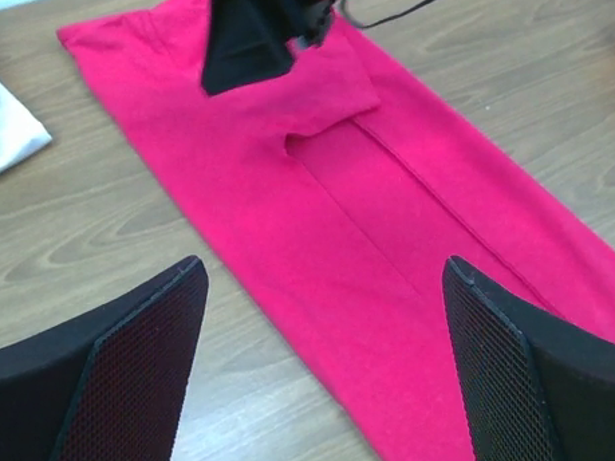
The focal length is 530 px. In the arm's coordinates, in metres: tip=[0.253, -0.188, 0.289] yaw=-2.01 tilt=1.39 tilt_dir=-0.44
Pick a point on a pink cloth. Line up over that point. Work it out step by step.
Pink cloth: pixel (332, 180)
Where the gripper would land: (320, 409)
Offset right in the picture ≈ 0.006 m
Offset up in the picture ≈ 0.191 m
Picture right, in the arm's axes = (cos(yaw), sin(yaw)) = (cos(-2.01), sin(-2.01)) = (-0.425, -0.905)
Picture up, in the arm's axes = (-sin(yaw), cos(yaw)) = (0.905, -0.425)
Move = offset right * picture right + offset up * picture up = 0.006 * (-0.425, -0.905) + 0.191 * (0.905, -0.425) = (0.170, -0.087) m
New position = tip + move = (0.253, -0.188) + (0.170, -0.087) = (0.423, -0.275) m
Length of the move = sqrt(0.170^2 + (-0.087)^2) = 0.191 m
Lined up already (within 0.02 m)? 0.191 >= 0.02, so no
